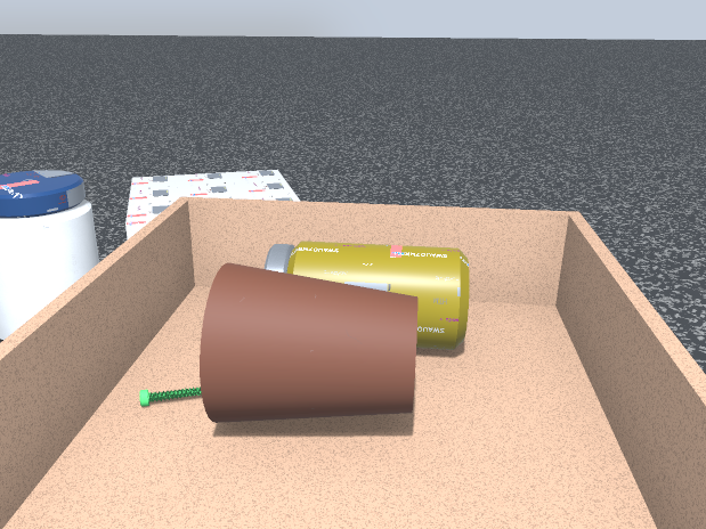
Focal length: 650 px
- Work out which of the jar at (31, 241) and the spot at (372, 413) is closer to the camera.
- the spot at (372, 413)
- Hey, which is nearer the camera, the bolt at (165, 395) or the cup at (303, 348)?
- the cup
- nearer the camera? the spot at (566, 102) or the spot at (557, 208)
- the spot at (557, 208)
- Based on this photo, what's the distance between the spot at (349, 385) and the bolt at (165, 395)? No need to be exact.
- 12 centimetres
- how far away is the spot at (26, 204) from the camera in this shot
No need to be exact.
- 39 centimetres
